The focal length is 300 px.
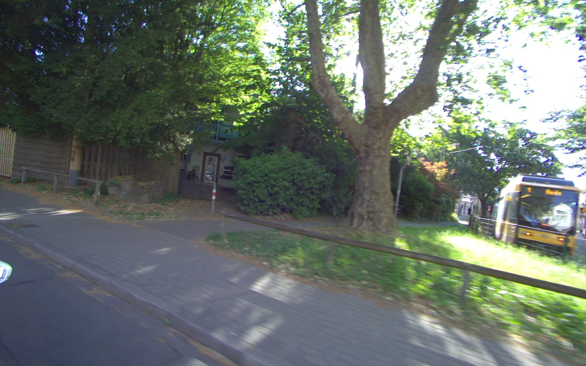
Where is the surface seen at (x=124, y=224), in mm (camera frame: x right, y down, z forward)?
(-3796, 709, 6754)

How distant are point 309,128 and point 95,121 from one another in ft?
28.4

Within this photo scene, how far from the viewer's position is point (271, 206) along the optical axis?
1035 centimetres

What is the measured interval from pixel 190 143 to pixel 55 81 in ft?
13.1

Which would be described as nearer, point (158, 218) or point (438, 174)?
point (158, 218)

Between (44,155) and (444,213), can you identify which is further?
(444,213)

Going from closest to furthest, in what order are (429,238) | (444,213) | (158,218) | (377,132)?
1. (158,218)
2. (377,132)
3. (429,238)
4. (444,213)

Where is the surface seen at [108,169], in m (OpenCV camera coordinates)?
(-7.05, -0.78, 11.45)

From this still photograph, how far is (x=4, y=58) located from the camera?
418 inches

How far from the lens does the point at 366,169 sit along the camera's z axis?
971 centimetres

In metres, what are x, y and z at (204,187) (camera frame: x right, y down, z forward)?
(-3.81, -0.15, 12.70)

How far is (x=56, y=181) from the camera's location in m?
9.54

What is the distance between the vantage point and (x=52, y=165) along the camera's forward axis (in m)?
11.2

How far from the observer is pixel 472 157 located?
3332 centimetres

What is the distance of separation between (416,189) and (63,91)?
66.1 ft

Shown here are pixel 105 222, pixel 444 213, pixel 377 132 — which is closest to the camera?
pixel 105 222

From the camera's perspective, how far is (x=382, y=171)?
379 inches

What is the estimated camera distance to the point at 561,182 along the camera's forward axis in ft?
41.5

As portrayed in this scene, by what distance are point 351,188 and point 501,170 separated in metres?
25.9

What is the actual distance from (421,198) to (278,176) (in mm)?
14922

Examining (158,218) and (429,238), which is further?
(429,238)

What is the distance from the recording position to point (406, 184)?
21484 millimetres

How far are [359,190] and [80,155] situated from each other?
988 cm
